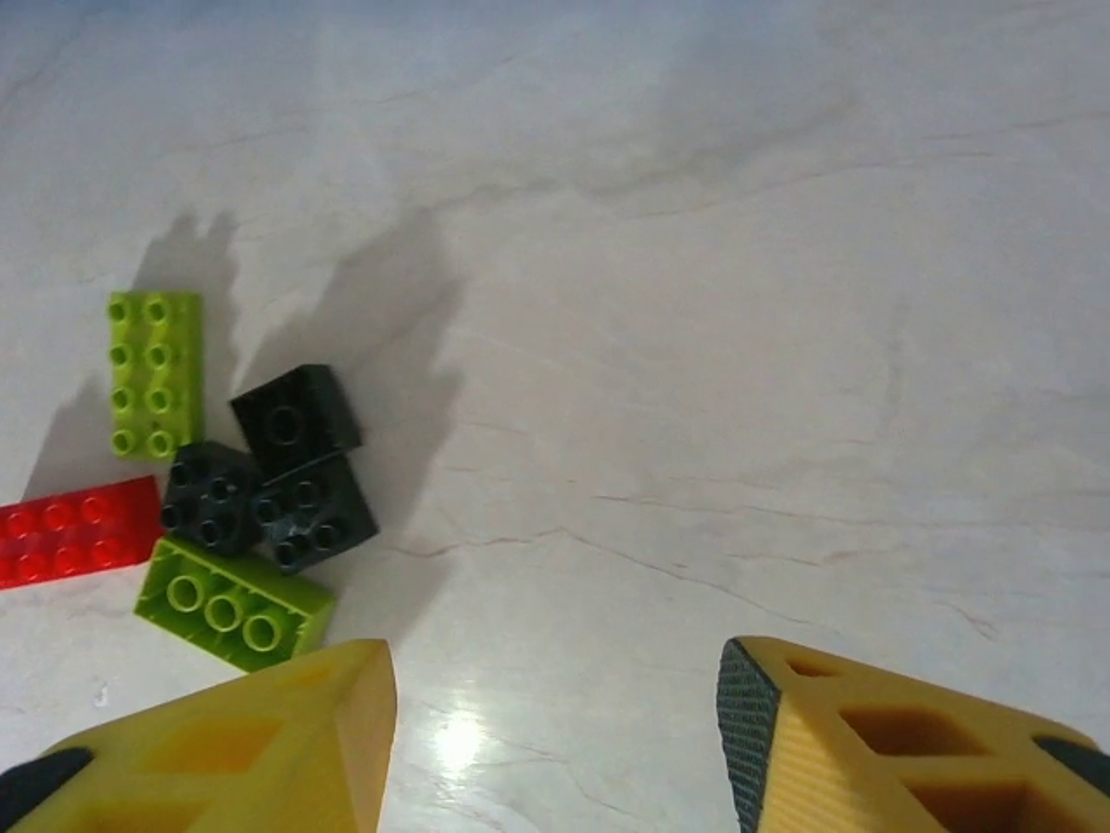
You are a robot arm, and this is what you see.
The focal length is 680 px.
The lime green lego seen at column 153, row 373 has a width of 3.4 cm.
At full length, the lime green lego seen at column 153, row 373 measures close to 6.1 cm.
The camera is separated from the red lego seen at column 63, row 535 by 25.0 cm.
